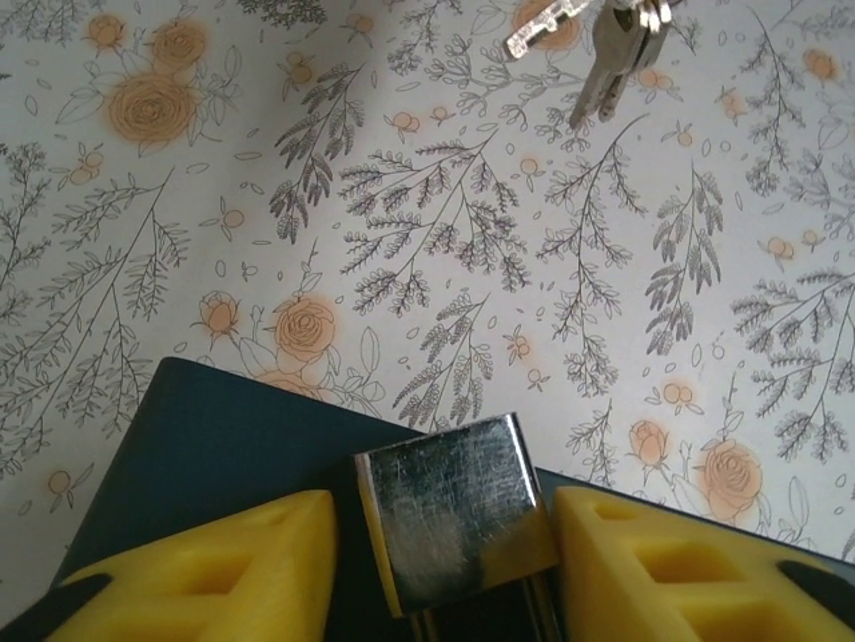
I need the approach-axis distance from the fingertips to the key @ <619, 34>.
2.2 inches.
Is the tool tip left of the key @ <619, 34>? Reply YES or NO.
YES.
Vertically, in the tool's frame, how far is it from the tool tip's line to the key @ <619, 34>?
Up 3.1 inches.
